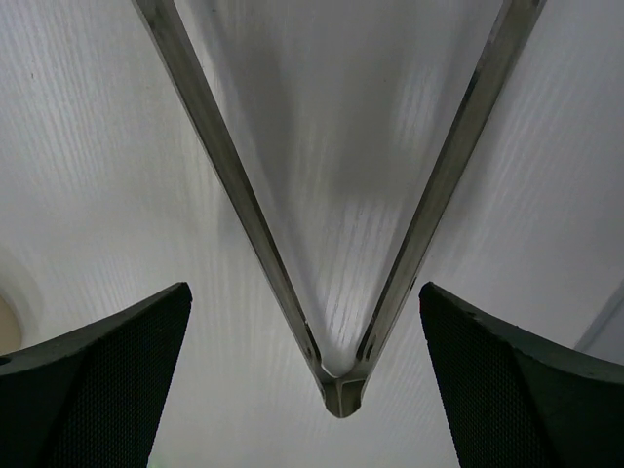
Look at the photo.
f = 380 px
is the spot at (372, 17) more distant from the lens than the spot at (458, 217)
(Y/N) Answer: N.
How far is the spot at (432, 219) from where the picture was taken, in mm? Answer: 153 mm.
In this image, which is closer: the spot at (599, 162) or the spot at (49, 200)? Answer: The spot at (599, 162).
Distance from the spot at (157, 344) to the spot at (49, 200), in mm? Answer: 91 mm.
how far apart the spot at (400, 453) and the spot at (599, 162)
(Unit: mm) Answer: 219 mm.
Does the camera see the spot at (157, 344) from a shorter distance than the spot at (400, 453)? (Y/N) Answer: Y.
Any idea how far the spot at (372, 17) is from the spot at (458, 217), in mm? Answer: 80 mm.
